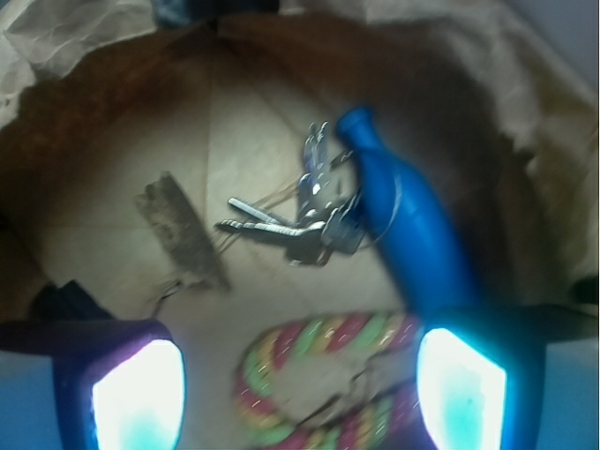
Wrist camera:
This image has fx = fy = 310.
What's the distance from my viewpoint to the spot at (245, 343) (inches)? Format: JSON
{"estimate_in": 6}
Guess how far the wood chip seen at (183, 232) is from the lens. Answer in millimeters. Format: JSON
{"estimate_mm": 145}
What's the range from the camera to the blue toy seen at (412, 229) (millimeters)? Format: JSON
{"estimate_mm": 145}
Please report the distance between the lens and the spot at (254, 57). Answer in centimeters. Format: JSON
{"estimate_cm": 16}
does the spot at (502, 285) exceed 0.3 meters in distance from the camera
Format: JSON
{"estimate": false}
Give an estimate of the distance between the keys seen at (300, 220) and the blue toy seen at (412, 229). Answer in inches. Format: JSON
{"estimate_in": 2}
